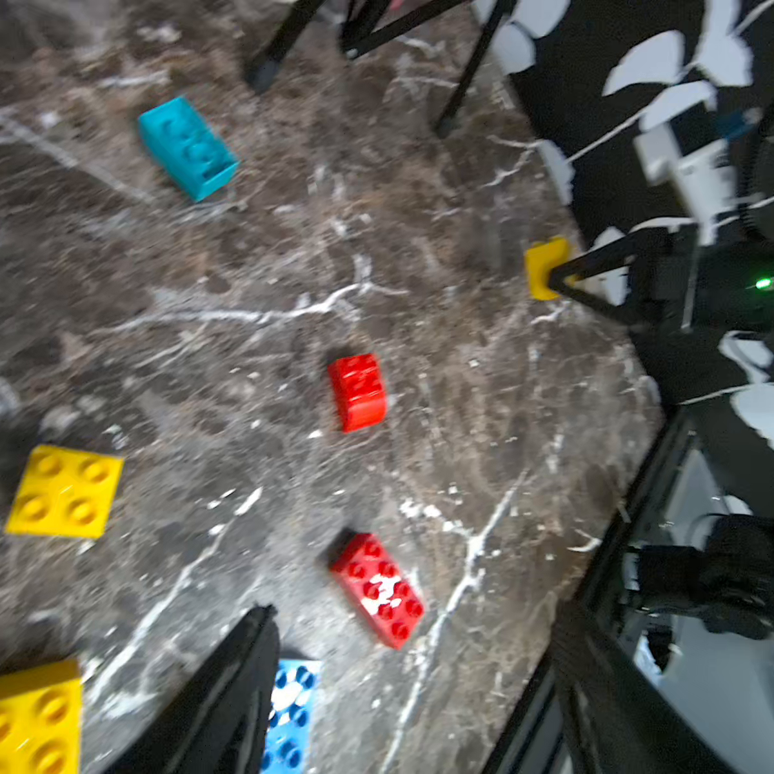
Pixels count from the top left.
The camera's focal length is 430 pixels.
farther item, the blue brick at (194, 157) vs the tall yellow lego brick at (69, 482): the blue brick
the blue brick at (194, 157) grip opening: 0.037 m
